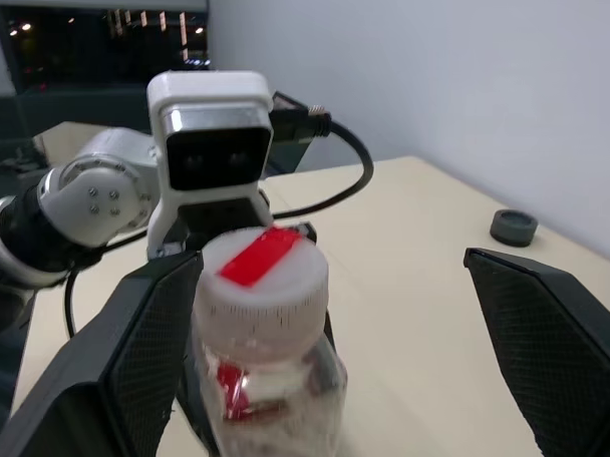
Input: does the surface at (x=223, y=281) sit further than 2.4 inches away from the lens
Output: yes
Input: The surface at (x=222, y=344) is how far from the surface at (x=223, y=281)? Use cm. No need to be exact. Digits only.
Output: 2
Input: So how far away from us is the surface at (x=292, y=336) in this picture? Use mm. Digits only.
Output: 112
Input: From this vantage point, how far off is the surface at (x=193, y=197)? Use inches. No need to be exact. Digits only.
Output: 7
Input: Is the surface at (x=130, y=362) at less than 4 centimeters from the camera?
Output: no
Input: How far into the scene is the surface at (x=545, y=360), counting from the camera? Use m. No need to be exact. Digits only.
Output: 0.07
